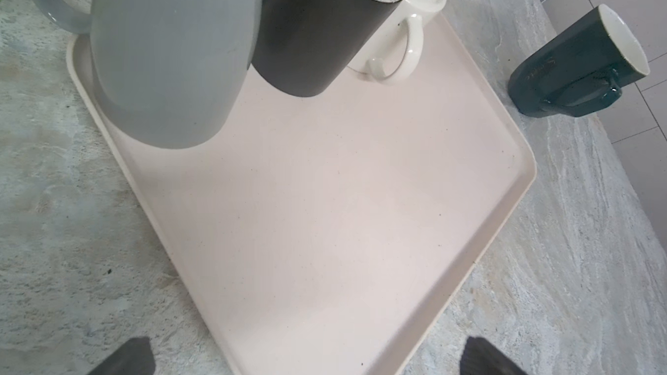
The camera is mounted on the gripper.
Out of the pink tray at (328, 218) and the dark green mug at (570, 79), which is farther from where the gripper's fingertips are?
The dark green mug
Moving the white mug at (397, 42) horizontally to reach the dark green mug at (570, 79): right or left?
Right
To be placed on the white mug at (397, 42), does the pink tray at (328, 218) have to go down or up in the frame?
Up
